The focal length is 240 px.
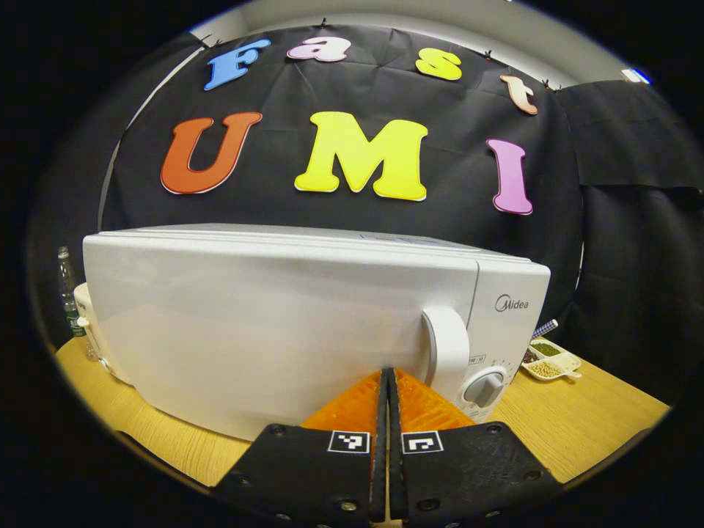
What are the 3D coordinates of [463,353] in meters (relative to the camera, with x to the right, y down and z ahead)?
(0.058, 0.055, 0.108)

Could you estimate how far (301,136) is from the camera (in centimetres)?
53.0

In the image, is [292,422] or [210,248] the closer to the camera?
[210,248]

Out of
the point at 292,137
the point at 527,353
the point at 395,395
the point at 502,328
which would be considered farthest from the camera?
the point at 292,137

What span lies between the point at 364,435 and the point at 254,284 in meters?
0.10

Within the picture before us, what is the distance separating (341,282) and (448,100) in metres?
0.80

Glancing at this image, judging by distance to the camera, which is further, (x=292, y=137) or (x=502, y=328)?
(x=292, y=137)

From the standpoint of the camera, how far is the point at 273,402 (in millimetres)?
132

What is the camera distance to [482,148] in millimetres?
552

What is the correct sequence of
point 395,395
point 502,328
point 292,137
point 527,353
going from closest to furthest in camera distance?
point 395,395 → point 502,328 → point 527,353 → point 292,137

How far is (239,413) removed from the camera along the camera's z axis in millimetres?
133

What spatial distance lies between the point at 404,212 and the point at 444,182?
15.3cm

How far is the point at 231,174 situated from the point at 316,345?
58.8 cm

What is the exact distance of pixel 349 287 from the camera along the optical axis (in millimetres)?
121

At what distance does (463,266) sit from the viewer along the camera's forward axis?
0.12m

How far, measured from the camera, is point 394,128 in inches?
21.38

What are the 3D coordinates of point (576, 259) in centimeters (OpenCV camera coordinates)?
(83.8, -2.3, 58.2)

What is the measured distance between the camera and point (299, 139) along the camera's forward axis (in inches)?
20.88

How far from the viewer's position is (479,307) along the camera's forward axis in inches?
4.98

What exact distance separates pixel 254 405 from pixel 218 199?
22.11 inches

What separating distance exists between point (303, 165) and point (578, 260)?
1012 mm

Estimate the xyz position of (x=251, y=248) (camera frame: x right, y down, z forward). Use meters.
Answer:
(-0.053, -0.009, 0.115)
